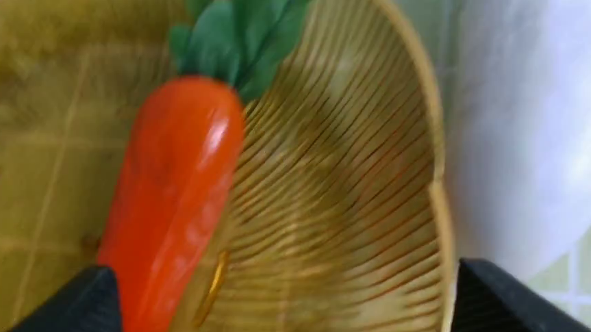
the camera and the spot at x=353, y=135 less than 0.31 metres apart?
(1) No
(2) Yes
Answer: 2
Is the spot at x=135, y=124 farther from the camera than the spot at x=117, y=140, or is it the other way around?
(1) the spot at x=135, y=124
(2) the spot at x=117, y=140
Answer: 2
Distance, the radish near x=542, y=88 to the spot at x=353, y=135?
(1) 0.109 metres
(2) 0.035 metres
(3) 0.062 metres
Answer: 3
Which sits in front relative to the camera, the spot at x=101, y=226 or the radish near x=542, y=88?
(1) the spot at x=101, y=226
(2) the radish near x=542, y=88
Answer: 2
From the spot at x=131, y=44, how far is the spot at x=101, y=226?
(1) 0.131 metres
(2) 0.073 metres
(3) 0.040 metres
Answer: 2
